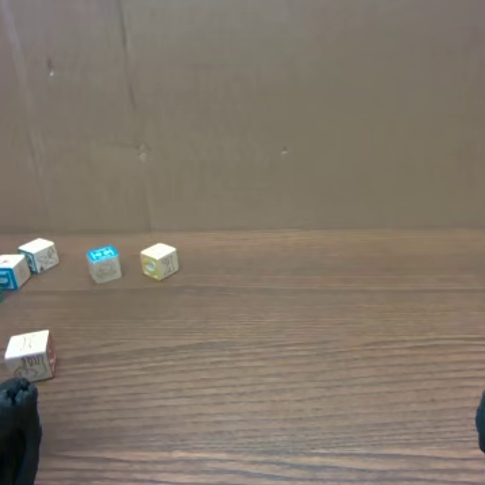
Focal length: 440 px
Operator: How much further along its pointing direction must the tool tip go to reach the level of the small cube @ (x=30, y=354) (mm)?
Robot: 207 mm ahead.
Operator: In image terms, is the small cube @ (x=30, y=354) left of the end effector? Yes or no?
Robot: yes
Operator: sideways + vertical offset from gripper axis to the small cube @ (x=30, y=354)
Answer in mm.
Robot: Move 191 mm to the left and 155 mm down.
